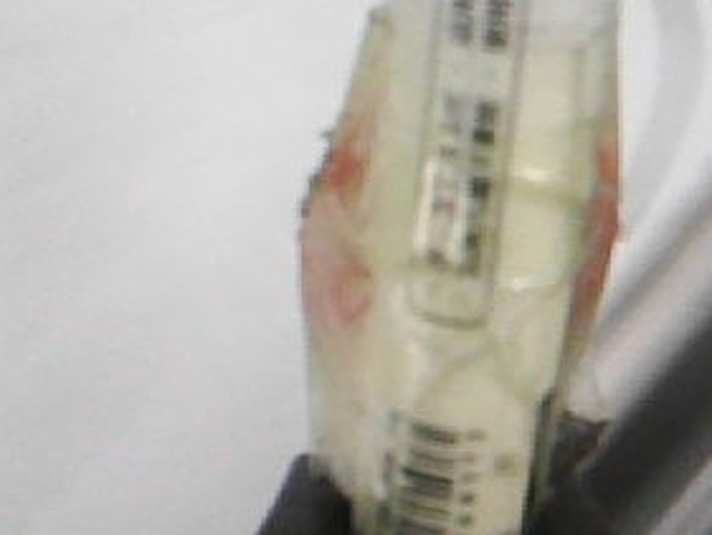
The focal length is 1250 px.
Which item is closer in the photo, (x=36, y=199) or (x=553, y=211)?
(x=553, y=211)

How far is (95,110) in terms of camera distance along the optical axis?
7.62 inches

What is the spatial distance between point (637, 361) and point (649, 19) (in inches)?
2.74

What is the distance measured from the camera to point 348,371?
0.307 ft

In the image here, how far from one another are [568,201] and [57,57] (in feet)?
0.41

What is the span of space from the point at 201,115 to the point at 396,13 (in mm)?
123

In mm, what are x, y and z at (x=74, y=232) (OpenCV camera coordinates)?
(-43, -6, 197)

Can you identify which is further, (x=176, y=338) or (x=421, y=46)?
(x=176, y=338)

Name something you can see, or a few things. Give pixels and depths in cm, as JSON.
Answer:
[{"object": "taped marker", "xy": [497, 143], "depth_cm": 7.8}]

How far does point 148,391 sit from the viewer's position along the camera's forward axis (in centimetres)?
20.9

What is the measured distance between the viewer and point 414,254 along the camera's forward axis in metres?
0.08

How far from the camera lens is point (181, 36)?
0.20m

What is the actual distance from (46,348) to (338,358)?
0.376ft

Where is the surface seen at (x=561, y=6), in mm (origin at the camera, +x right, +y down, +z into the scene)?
(12, -16, 74)

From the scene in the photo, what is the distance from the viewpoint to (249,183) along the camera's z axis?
0.21m

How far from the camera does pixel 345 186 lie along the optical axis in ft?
0.29

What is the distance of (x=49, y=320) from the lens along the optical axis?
0.650ft
